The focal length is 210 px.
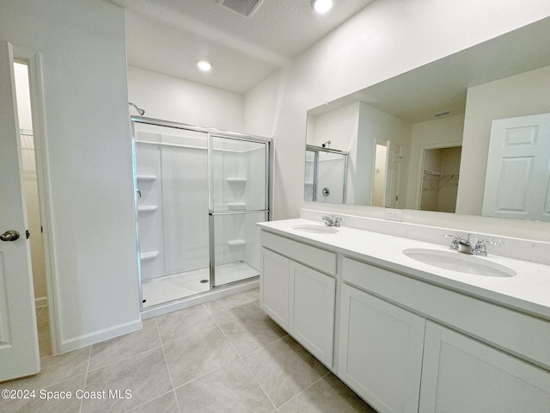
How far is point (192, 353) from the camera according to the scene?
155 cm

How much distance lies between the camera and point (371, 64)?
1590mm

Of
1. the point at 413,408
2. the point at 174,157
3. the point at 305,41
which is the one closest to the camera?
the point at 413,408

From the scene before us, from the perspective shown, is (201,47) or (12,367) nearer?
(12,367)

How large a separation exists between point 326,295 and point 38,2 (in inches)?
101

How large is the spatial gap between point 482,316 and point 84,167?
2315mm

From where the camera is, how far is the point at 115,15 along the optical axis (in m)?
1.57

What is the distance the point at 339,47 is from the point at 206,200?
7.43 feet

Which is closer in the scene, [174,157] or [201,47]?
[201,47]

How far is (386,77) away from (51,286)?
2.75 meters

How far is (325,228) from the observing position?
5.93ft

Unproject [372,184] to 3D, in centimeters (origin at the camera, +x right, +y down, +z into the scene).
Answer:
(77, -17, 168)

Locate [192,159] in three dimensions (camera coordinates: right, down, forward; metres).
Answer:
(-1.10, -0.62, 2.83)

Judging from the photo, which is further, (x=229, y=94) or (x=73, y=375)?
(x=229, y=94)

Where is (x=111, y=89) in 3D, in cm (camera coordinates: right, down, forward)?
(-121, -86, 158)

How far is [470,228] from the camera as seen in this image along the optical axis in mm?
1227

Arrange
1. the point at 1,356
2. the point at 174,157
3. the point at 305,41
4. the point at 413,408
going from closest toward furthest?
1. the point at 413,408
2. the point at 1,356
3. the point at 305,41
4. the point at 174,157

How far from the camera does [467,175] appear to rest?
1.23 meters

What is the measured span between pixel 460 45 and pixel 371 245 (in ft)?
3.98

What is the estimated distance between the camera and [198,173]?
289 cm

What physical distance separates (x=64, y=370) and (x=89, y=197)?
1.15 metres

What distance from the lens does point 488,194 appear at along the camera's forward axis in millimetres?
1157

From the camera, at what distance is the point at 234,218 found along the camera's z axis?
9.39 feet
